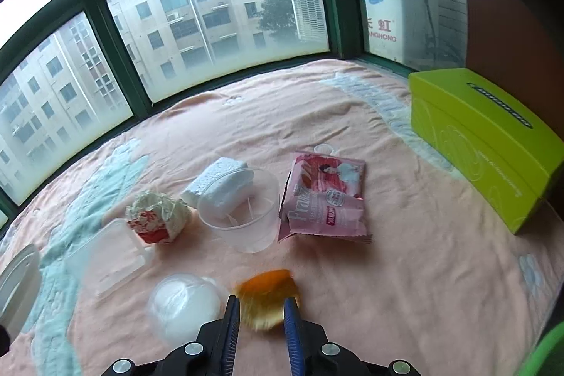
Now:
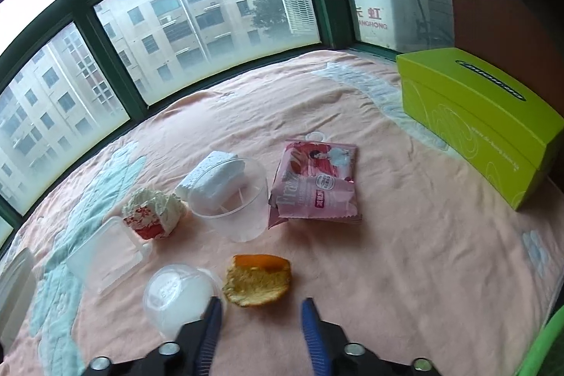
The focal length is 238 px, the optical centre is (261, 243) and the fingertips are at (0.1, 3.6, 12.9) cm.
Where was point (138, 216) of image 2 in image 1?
[143, 220]
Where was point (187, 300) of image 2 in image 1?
[195, 310]
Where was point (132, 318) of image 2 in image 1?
[133, 324]
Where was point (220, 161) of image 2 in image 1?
[230, 169]
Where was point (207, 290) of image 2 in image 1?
[214, 300]
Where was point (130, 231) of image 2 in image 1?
[133, 233]
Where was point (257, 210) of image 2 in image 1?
[267, 223]
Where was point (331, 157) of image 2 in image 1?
[340, 173]
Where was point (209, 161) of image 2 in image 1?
[218, 167]
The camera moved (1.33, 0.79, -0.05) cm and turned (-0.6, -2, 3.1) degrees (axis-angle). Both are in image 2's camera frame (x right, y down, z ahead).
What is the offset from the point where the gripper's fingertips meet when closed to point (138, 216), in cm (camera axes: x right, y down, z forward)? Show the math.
Match in image 1: (143, 220)
Lens distortion: too large to triangulate
Depth: about 19.8 cm
Right of the camera: about -11.3 cm
Down from the camera: about -2.5 cm
Offset = (right, down, depth) - fingertips = (-11.3, -2.5, 19.8) - (0.1, 3.6, 12.9) = (-11.4, -6.1, 6.9) cm
If I closed now, would that point be between the fingertips? no
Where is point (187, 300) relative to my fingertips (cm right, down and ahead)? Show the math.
Match in image 1: (195, 310)
Lens distortion: small
With the camera's turn undone = (195, 310) rotated by (0.6, 2, -3.1) degrees = (208, 310)
Shift in x = 208 - 187 = 21 px
Pixels from centre = 208 - 261 = -53 px
Depth = (focal length * move right - pixels from centre * move ahead) / shift = (238 * 1.33 - (-53) * (-0.05)) / 21 = (316.54 - 2.65) / 21 = 313.89 / 21 = 14.9 cm
Right of the camera: about -4.9 cm
Down from the camera: about 3.8 cm
Offset = (right, down, depth) - fingertips = (-4.9, 3.8, 14.9) - (0.1, 3.6, 12.9) = (-5.0, 0.2, 2.0) cm
If I closed now, would that point be between the fingertips? no
